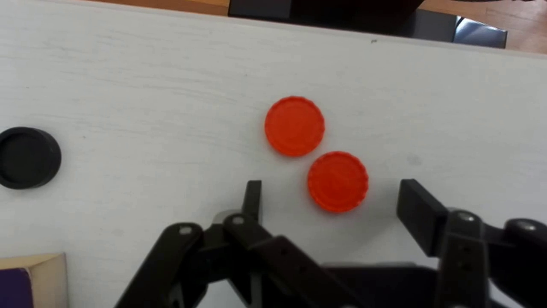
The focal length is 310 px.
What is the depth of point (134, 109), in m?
0.164
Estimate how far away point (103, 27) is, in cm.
16.6
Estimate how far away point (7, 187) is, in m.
0.154
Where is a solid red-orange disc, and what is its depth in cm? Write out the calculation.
Location: (336, 174)
Endpoints: (307, 182), (368, 182)
Size in the image = 368 - 307 = 61 px
True size ≈ 3.1 cm
Depth = focal length × true size / size in the image = 310 × 3.1 / 61 = 15.8 cm
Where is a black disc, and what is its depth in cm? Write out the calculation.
Location: (29, 146)
Endpoints: (30, 128), (30, 187)
Size in the image = 187 - 128 = 59 px
True size ≈ 2.9 cm
Depth = focal length × true size / size in the image = 310 × 2.9 / 59 = 15.2 cm
